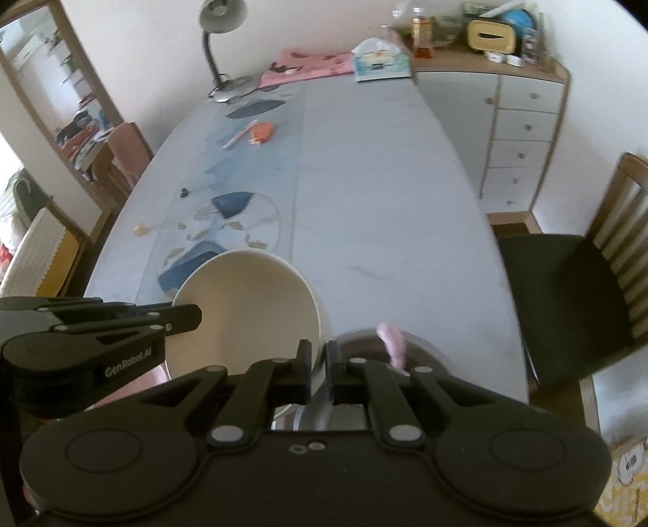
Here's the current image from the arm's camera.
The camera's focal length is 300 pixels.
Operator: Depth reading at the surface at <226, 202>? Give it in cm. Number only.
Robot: 55.6
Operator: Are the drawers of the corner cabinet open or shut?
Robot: The drawers are shut.
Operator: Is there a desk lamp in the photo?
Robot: Yes, there is a desk lamp at the far end of the table.
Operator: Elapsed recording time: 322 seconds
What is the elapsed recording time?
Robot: The elapsed recording time is 322 seconds.
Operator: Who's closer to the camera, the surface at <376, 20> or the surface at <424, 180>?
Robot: surface at <424, 180>
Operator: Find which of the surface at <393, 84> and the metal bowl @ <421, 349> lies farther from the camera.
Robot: surface at <393, 84>
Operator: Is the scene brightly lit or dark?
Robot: The scene is brightly lit.
